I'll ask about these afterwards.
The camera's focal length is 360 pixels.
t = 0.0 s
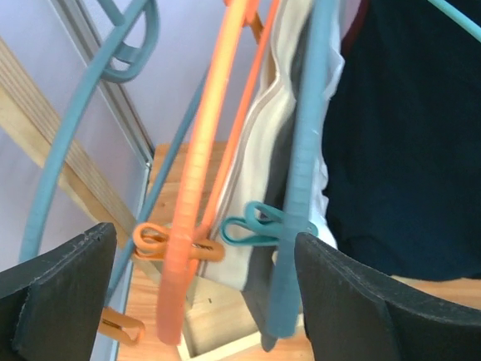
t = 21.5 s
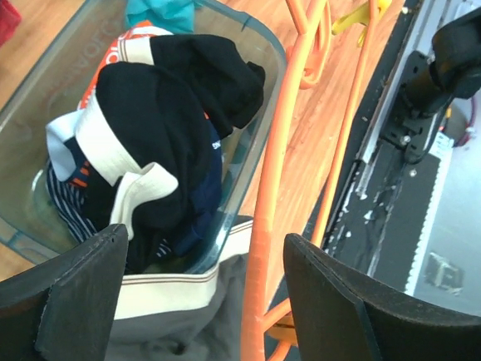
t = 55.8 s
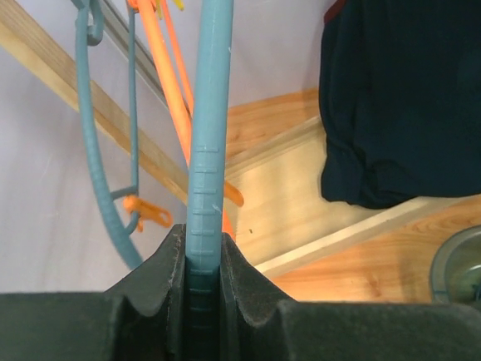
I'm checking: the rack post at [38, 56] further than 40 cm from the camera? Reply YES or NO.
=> NO.
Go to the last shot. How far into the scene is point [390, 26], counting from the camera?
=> 50.9 cm.
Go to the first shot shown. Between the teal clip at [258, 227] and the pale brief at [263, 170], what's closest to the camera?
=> The teal clip.
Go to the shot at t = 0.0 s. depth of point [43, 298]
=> 8.0 cm.
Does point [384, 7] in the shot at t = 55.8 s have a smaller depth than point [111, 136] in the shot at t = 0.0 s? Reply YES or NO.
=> YES.
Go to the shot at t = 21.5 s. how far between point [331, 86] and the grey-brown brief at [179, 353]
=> 43.8 cm.
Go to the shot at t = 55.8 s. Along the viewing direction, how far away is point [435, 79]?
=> 51.4 cm.
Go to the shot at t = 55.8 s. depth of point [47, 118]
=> 43.9 cm.
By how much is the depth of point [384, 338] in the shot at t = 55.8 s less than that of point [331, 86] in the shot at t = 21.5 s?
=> 53.7 cm.
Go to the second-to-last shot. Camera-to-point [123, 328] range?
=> 28.4 cm.
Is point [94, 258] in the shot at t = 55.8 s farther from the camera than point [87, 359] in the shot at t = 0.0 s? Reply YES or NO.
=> YES.
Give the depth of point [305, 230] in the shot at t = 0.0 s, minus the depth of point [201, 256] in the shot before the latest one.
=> -17.3 cm.
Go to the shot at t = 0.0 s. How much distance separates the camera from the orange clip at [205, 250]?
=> 21.8 cm.
